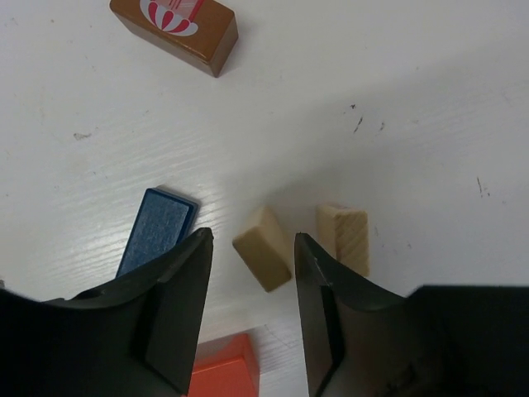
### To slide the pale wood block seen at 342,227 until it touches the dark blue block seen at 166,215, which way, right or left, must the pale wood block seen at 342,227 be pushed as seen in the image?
Left

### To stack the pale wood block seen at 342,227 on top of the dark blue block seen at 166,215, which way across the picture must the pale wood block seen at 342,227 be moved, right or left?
Left

